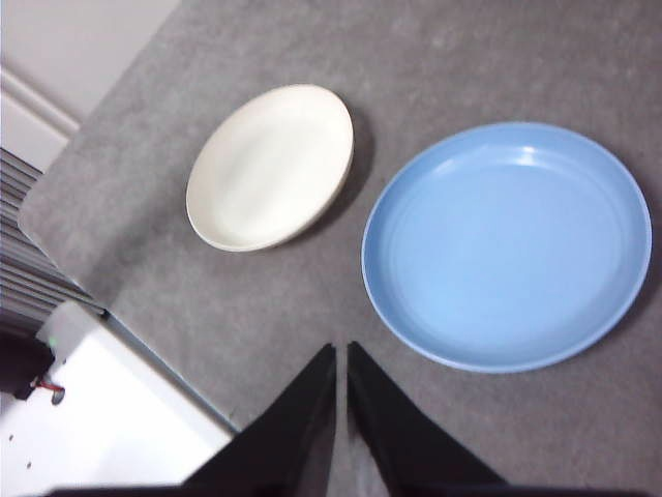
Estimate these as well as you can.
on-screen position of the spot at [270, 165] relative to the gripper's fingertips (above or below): above
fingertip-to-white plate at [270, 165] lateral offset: left 2.9 in
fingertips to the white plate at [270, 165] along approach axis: 15.8 in
